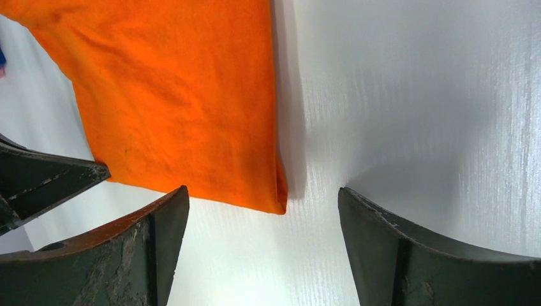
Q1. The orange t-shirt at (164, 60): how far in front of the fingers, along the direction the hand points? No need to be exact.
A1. 3 in

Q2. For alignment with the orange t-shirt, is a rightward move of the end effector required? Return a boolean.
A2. false

